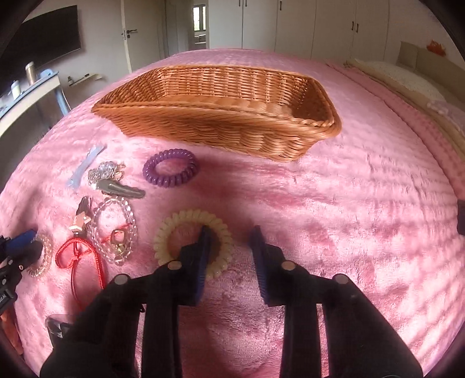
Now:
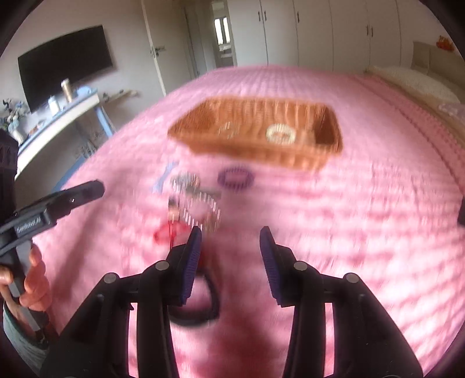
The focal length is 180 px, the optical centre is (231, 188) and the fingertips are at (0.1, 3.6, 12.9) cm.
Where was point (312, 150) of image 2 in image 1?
[291, 125]
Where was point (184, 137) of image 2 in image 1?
[112, 109]
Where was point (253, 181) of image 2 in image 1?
[197, 173]
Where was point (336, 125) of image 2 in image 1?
[325, 95]
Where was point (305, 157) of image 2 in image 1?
[279, 136]
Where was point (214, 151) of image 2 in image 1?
[152, 130]
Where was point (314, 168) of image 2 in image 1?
[294, 154]
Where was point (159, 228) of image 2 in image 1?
[63, 247]
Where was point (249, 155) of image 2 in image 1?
[197, 134]
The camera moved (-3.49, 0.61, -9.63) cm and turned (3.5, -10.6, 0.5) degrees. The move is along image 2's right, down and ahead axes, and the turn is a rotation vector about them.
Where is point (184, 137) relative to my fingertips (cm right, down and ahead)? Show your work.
In image 1: (112, 109)
Lens distortion: too large to triangulate
Depth by eye: about 27.4 cm
Right of the camera: about -7.6 cm
Down from the camera: about -8.3 cm
Offset = (right, down, depth) - fingertips = (-7.6, -8.3, 27.4) - (0.1, 3.6, 12.9) = (-7.7, -11.9, 14.5) cm
Between the fingers? no
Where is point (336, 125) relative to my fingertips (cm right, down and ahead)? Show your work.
In image 1: (325, 95)
Lens distortion: too large to triangulate
Depth by eye: about 24.7 cm
Right of the camera: about 17.5 cm
Down from the camera: about -10.5 cm
Offset = (right, down, depth) - fingertips = (17.5, -10.5, 24.7) - (0.1, 3.6, 12.9) = (17.4, -14.1, 11.8) cm
Between the fingers? no
